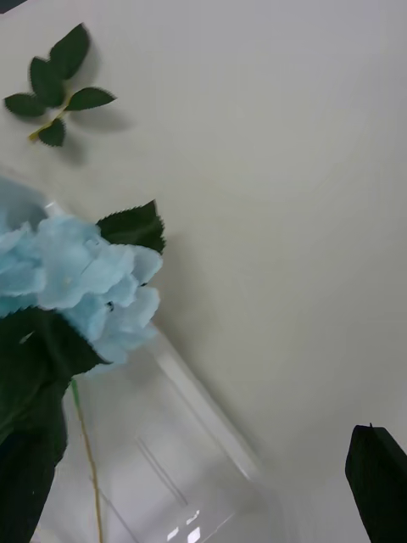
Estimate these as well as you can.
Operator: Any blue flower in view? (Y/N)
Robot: Y
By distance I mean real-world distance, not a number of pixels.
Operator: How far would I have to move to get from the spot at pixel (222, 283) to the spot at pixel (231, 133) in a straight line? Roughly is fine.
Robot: about 16 centimeters
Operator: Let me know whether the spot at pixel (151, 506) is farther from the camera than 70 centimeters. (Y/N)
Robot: N
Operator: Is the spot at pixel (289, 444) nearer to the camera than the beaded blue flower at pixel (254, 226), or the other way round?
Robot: The camera can't see the beaded blue flower from here.
